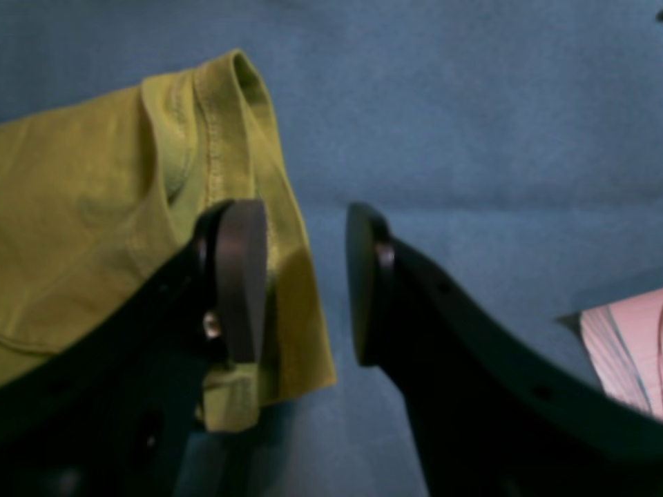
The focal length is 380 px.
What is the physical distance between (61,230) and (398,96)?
0.144 metres

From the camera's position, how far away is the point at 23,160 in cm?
14.3

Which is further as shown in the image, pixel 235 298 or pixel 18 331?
pixel 18 331

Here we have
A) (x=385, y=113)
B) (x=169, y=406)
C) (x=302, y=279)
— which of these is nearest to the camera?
(x=169, y=406)

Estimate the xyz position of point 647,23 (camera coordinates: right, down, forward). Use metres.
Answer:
(0.119, -0.085, 0.151)

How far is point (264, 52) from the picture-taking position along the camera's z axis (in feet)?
0.525

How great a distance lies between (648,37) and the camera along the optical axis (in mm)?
150

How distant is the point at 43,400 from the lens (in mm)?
49

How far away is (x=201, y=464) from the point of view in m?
0.154

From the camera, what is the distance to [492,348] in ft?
0.211

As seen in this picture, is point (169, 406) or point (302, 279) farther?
point (302, 279)

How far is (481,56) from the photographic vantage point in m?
0.154

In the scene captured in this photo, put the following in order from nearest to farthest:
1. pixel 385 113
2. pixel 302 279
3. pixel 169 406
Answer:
pixel 169 406 → pixel 302 279 → pixel 385 113

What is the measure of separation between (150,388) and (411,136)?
13.0cm

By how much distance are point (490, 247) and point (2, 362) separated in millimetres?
194

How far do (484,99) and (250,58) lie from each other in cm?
9.8

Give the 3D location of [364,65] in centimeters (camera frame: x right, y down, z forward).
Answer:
(1.3, -7.5, 15.7)

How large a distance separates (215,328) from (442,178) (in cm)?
10.7

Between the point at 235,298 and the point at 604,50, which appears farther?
the point at 604,50

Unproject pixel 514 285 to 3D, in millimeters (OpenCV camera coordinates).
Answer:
(69, 14, 151)

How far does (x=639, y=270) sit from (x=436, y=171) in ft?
0.270

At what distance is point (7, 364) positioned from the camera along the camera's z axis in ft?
0.442

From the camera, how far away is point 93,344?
0.200ft
